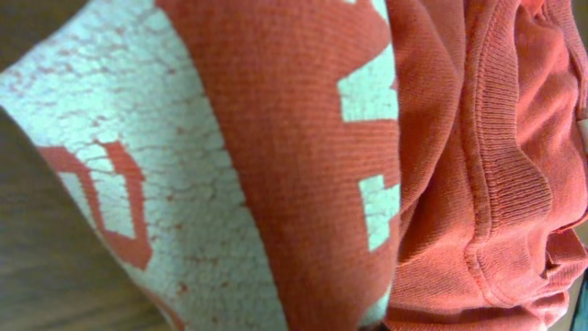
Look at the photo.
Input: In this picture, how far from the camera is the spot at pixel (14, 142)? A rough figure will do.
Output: Along the camera's viewing axis, the spot at pixel (14, 142) is 0.07 meters out.
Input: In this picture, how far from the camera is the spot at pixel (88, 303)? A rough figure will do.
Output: Along the camera's viewing axis, the spot at pixel (88, 303) is 0.08 meters out.
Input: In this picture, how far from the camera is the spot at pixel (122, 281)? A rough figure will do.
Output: Along the camera's viewing axis, the spot at pixel (122, 281) is 0.09 meters out.
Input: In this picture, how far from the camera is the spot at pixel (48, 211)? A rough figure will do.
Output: Along the camera's viewing axis, the spot at pixel (48, 211) is 0.07 meters out.
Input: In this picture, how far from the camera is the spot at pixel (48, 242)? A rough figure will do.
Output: Along the camera's viewing axis, the spot at pixel (48, 242) is 0.08 meters out.
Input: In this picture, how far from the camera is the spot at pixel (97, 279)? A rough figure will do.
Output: Along the camera's viewing axis, the spot at pixel (97, 279) is 0.08 meters out.
